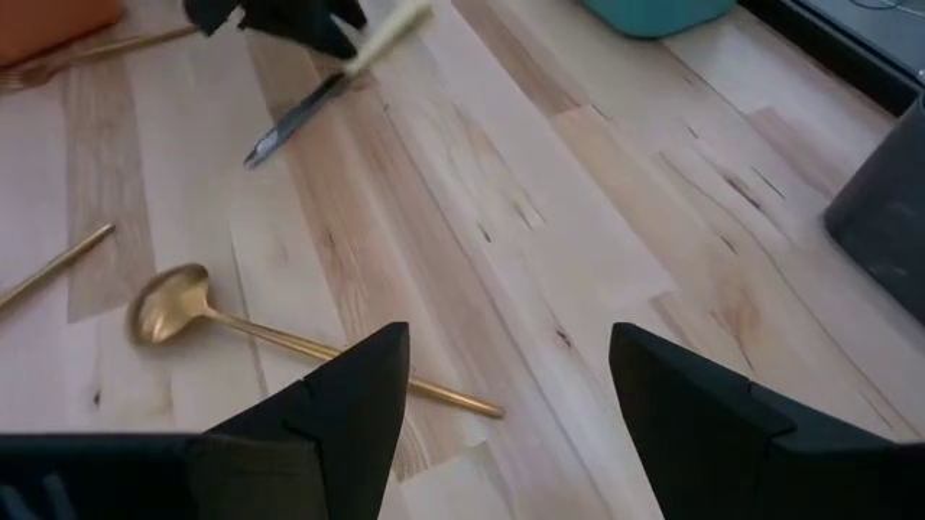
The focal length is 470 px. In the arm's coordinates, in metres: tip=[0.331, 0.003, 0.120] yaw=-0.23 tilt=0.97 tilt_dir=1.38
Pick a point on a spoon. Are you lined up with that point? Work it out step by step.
Spoon: pixel (171, 301)
Going straight down, the gripper lands at: (507, 459)
Error right in the picture ≈ -0.172 m
Error up in the picture ≈ 0.073 m
Picture right, in the arm's axes = (cos(yaw), sin(yaw)) = (cos(-0.23), sin(-0.23)) = (0.974, -0.228)
Picture up, in the arm's axes = (-sin(yaw), cos(yaw)) = (0.228, 0.974)
Move = error right × picture right + error up × picture up = -0.172 × (0.974, -0.228) + 0.073 × (0.228, 0.974) = (-0.151, 0.110) m
Goal = tip + move = (0.331, 0.003) + (-0.151, 0.110) = (0.180, 0.113) m
Length of the move = √((-0.151)² + 0.110²) = 0.187 m
Lined up (within 0.02 m)? 0.187 ≥ 0.02, so no
